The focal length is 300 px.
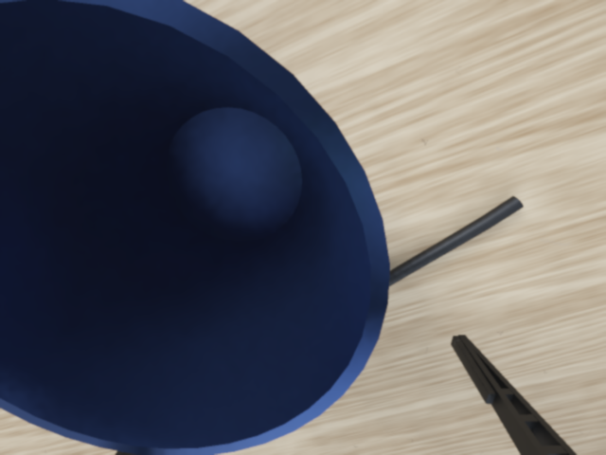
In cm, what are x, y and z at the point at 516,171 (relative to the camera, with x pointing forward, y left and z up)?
(12.0, -8.7, 2.3)

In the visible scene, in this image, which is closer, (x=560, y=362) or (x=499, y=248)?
(x=499, y=248)

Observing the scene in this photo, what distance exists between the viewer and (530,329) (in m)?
0.152

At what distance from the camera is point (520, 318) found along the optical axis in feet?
0.490

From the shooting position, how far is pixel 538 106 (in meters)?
0.111

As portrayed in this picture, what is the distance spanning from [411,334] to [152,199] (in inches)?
5.46

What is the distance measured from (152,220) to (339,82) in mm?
86

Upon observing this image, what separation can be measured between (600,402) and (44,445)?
0.353m

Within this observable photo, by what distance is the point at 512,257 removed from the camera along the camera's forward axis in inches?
5.35

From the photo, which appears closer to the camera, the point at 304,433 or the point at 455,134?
the point at 455,134

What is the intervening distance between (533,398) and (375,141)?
0.179 meters

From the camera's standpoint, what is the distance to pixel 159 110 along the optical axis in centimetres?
9.0

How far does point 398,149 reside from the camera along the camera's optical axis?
0.118 meters

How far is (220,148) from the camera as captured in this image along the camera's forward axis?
115 millimetres

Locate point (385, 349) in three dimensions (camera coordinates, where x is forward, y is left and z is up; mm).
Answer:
(160, -45, -66)

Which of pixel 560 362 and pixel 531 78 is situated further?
pixel 560 362

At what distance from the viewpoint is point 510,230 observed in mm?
131
